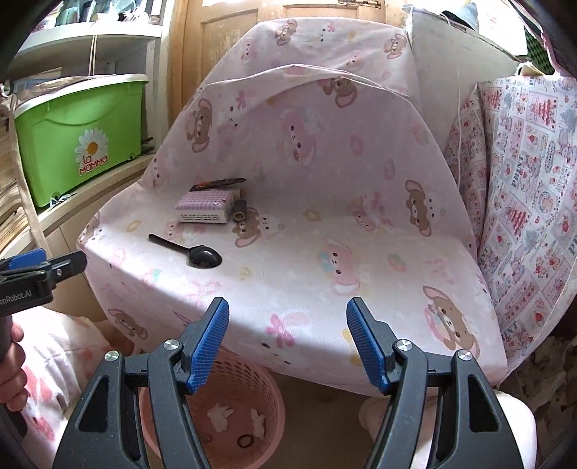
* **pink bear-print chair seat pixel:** <324, 259>
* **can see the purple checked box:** yes
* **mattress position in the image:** not in the image
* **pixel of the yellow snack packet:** no yellow snack packet in view
